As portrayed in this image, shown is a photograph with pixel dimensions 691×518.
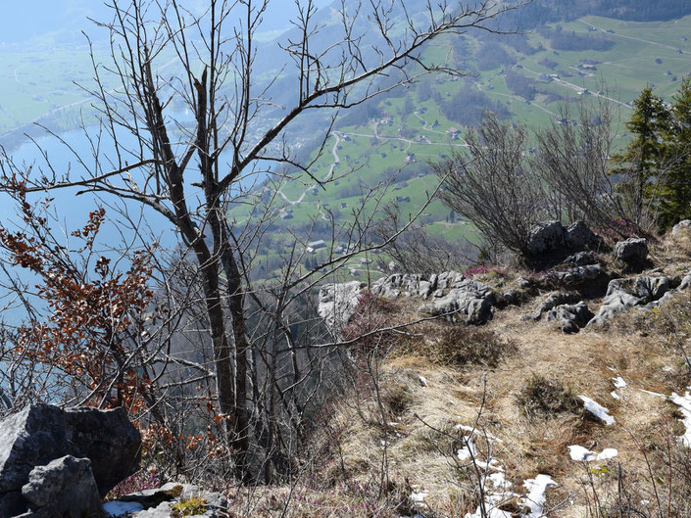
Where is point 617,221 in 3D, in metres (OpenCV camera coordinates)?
(7.56, -1.03, 12.61)

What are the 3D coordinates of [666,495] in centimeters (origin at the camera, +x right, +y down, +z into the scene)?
(223, 165, 315)

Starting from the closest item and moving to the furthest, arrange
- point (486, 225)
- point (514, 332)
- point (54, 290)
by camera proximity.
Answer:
point (54, 290), point (514, 332), point (486, 225)

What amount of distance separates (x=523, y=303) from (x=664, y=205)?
35.9ft

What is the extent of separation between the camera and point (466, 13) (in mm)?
4022

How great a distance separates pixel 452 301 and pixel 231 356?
6.03m

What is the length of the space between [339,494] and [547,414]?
2713 mm

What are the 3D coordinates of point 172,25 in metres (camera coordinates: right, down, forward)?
(-1.73, -2.34, 4.58)

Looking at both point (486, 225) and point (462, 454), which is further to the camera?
point (486, 225)

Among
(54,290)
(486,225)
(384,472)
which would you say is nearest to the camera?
(384,472)

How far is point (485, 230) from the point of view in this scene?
14.2 meters

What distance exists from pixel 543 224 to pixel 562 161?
5.90 metres

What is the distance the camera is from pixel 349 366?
7226 millimetres

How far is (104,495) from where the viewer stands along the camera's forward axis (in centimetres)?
276

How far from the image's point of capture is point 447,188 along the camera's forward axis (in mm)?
12977

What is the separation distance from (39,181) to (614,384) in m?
7.00

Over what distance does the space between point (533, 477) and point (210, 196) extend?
13.0ft

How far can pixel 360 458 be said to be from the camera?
15.4ft

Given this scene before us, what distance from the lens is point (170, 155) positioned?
435 centimetres

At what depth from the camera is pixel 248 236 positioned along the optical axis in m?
5.05

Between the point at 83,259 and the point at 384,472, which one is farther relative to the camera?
the point at 83,259

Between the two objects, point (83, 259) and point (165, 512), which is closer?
point (165, 512)

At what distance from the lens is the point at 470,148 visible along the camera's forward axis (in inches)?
549
